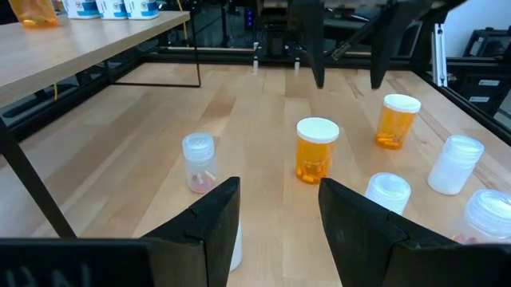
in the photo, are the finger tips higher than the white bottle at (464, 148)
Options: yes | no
no
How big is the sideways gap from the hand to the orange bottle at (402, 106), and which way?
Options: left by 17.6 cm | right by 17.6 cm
right by 17.6 cm
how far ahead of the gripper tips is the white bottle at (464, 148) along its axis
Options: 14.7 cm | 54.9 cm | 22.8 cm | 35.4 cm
14.7 cm
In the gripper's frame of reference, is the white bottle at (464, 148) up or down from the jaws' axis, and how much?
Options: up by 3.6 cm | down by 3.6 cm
down by 3.6 cm
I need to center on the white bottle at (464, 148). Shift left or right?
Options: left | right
right
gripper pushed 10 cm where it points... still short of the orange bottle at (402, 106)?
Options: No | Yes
Yes
